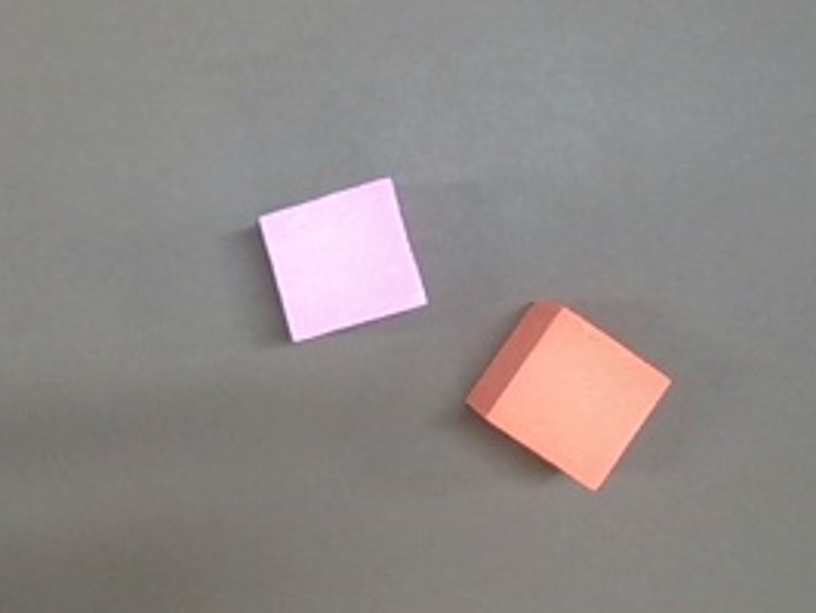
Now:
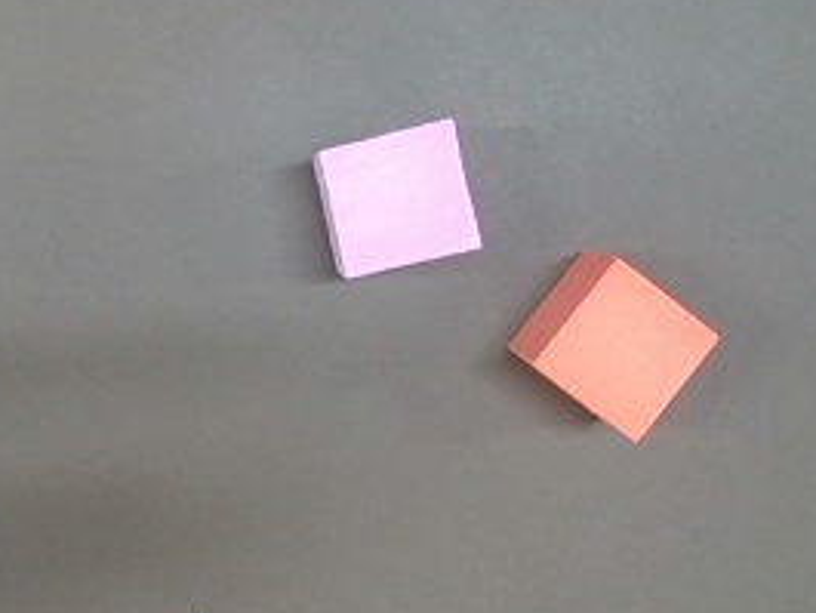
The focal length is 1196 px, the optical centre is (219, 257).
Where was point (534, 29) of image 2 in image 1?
[470, 84]
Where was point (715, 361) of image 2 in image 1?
[670, 406]
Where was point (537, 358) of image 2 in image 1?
[490, 412]
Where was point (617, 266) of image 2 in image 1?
[563, 315]
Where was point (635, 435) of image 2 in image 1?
[594, 484]
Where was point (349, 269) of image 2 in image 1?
[298, 331]
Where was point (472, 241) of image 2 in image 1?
[418, 298]
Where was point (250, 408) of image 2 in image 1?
[211, 475]
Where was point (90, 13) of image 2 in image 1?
[33, 92]
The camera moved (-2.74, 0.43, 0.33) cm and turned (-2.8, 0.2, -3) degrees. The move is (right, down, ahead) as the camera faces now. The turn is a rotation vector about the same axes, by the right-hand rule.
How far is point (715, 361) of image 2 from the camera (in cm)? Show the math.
Same point in image 1: (670, 406)
Lens distortion: small
Corrected for the turn = (670, 406) rotated by (2.8, -0.2, 3) degrees = (656, 370)
Shift in x = 656 − 715 = -59 px
Pixels from centre = 656 − 219 = 437 px
Depth = (focal length × move right − pixels from centre × move ahead) / shift = (1196 × (-2.74) − 437 × 0.33) / (-59) = (-3277.04 − 144.21) / (-59) = -3421.25 / (-59) = 58.0 cm
